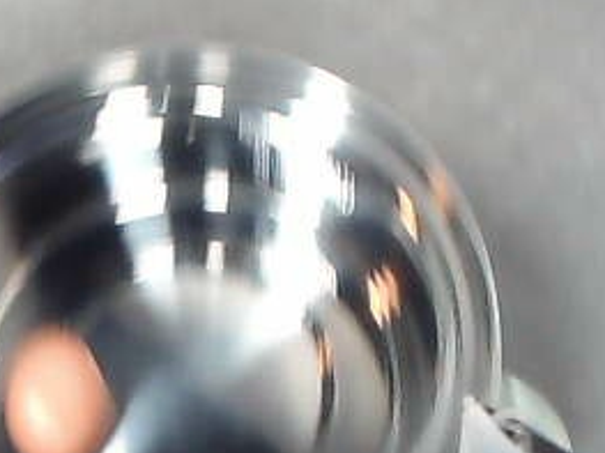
- The spot at (166,33) vs the egg at (58,398), which is nearer the lens?
- the egg at (58,398)
- depth from camera for the spot at (14,256)
- 0.417 meters
- In this picture, how far from the camera is the spot at (594,134)?
- 0.568 meters
